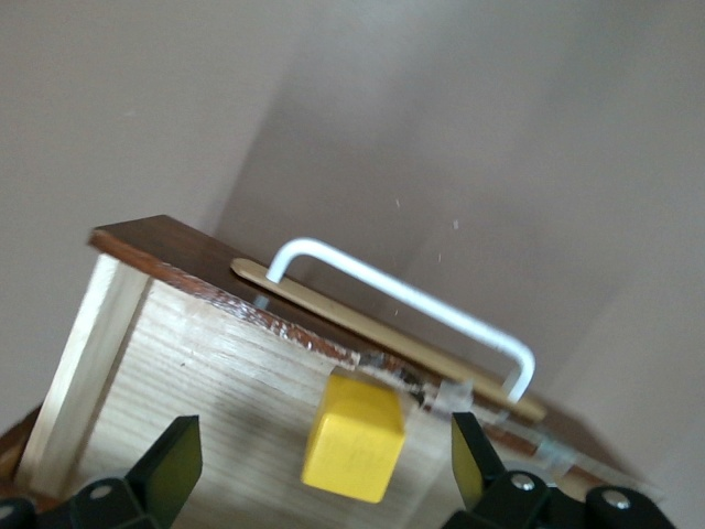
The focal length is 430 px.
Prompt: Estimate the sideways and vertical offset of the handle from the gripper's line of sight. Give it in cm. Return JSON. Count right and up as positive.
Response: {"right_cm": 6.9, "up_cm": 2.1}

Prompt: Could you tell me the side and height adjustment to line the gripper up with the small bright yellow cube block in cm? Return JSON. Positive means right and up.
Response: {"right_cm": 1.2, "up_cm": -4.1}

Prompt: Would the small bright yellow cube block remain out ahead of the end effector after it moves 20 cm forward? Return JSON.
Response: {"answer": false}

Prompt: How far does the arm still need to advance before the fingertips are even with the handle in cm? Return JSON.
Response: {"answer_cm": 7.6}

